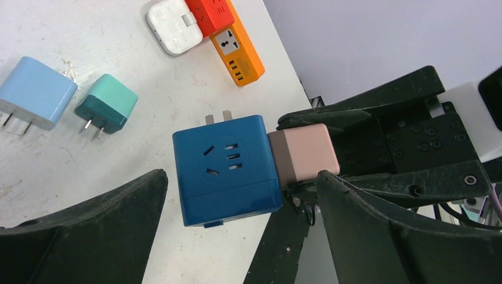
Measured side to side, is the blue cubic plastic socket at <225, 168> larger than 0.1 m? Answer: Nope.
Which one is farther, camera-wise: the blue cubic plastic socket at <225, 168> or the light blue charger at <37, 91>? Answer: The light blue charger.
